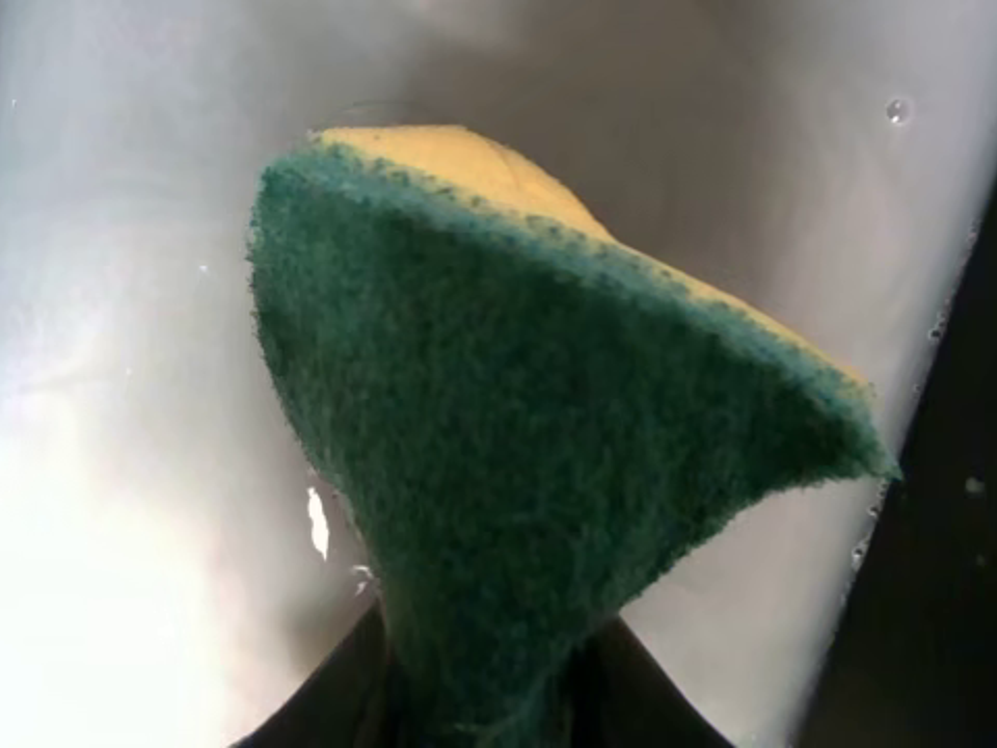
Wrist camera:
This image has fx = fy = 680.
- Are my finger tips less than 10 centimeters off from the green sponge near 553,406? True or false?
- True
